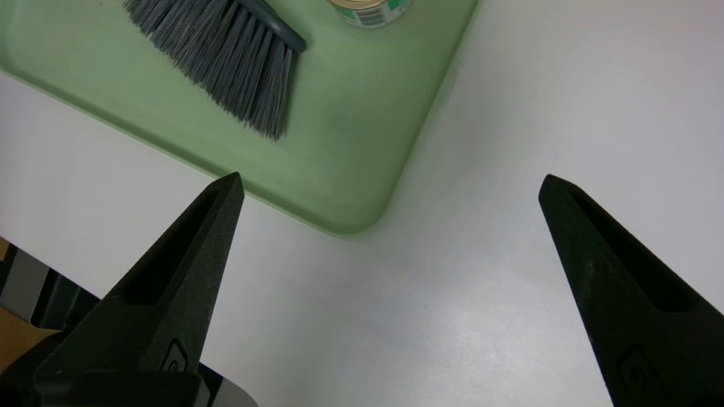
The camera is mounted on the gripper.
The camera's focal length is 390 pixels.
From the viewpoint of this shot, is the spot at 259,52 under 100 millimetres away?

no

Does the camera see the spot at 208,178 at a greater distance than the spot at 660,362?

yes

What is the distance between the camera and the spot at 194,316?

83 millimetres

